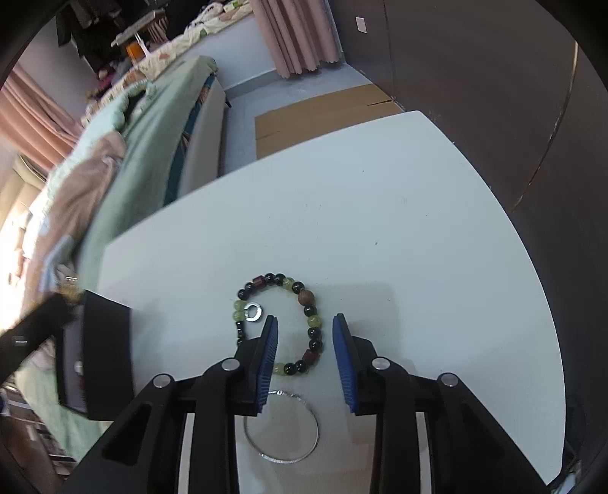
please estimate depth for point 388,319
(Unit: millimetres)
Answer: Around 127 mm.
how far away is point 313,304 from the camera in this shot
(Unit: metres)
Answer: Around 0.142 m.
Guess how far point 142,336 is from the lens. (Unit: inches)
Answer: Around 6.9 in.
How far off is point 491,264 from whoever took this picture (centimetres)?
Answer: Around 11.5 cm.
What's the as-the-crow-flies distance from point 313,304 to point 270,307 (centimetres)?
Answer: Around 3.0 cm.
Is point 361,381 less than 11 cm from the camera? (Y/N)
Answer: Y.
